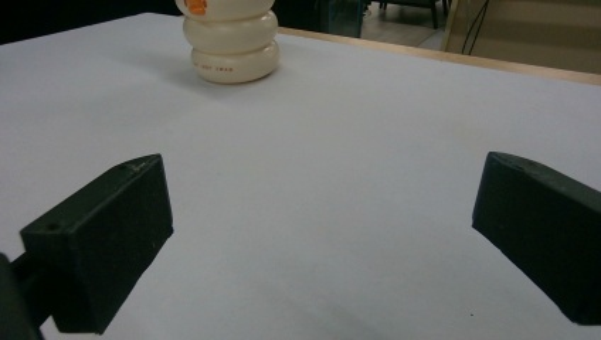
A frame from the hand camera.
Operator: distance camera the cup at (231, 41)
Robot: 309 millimeters
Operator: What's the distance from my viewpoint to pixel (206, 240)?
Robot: 175 millimeters
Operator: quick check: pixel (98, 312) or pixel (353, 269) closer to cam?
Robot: pixel (98, 312)
